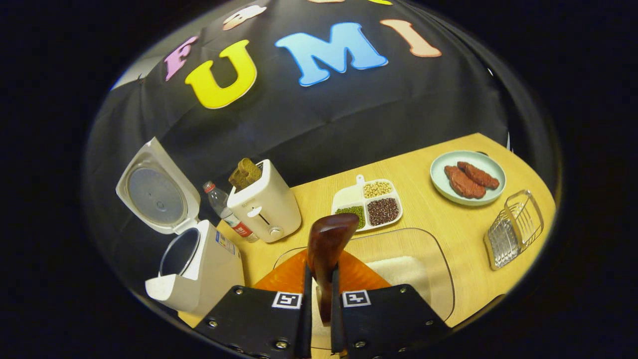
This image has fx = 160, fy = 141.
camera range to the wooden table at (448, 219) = 22.4 cm
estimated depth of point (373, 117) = 50.9 cm
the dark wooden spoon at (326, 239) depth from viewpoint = 8.4 cm
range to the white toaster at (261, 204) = 31.9 cm
